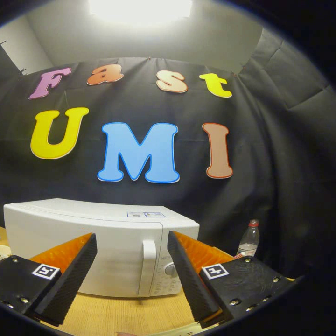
Q1. Measure how far the surface at [15, 241] and the surface at [156, 120] are from each other.
A1. 712 mm

Q2. Say whether the surface at [156, 120] is located less than 2000 mm from the camera that shot this.
A2. Yep

Q3. What's the camera's distance to the surface at [15, 241]?
A3. 144 mm

